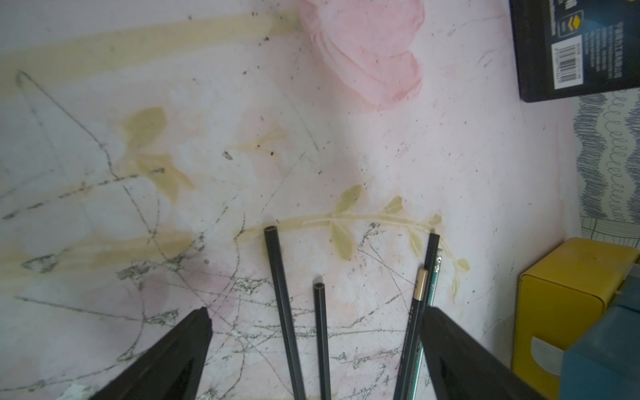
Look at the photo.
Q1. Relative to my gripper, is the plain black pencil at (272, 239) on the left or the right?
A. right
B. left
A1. B.

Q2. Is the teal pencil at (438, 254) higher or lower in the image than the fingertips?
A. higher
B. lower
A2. A.

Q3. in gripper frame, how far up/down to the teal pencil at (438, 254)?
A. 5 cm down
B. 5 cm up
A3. A.

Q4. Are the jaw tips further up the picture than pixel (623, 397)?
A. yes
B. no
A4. A.

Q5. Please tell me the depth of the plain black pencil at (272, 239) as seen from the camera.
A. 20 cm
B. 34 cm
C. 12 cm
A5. C.

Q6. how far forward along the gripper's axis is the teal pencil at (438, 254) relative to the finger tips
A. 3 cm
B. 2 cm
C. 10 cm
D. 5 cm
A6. C.

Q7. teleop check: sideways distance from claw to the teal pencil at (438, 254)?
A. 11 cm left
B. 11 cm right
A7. B.

